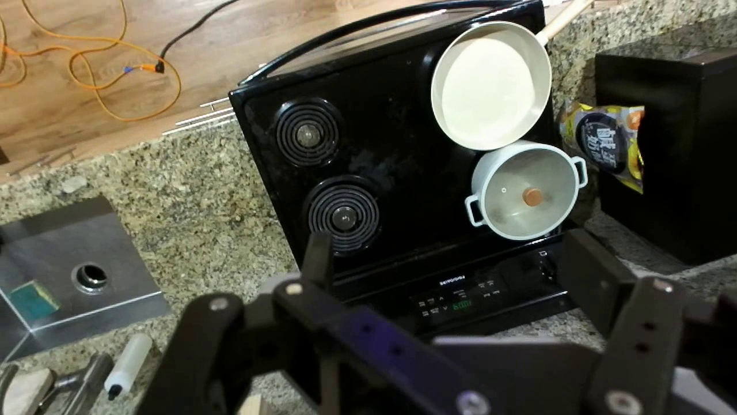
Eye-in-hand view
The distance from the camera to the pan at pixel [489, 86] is 39.8 inches.
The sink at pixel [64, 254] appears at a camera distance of 47.0 inches.
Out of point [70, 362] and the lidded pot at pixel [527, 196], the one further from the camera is point [70, 362].
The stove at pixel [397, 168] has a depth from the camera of 42.2 inches.
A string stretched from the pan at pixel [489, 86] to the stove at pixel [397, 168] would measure 11.6 inches.
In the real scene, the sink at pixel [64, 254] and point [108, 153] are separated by 15.4 inches, point to point.
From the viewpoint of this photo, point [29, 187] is 40.2 inches away.
